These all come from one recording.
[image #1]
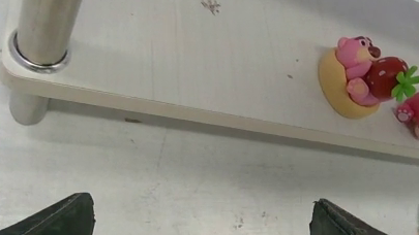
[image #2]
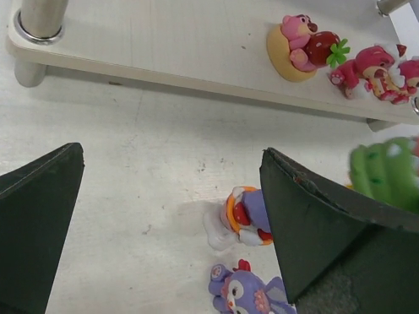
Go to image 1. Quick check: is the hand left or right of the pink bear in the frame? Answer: Left.
